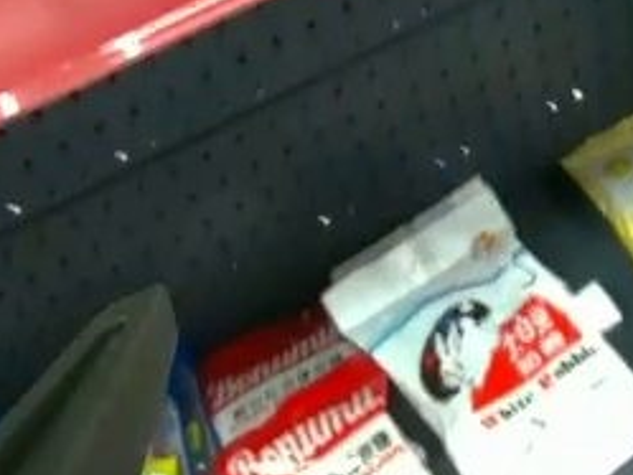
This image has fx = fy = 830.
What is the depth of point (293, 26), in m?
0.516
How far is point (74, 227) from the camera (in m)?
0.554
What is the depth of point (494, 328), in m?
0.537
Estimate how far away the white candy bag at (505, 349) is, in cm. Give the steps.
Actual size ~ 12.4 cm
Endpoints: (426, 417), (571, 294)
Size in the image = sqrt((571 - 426)**2 + (417 - 294)**2) = 190 px
Distance from the camera = focal length * actual size / size in the image = 830 * 12.4 / 190 = 54.2 cm
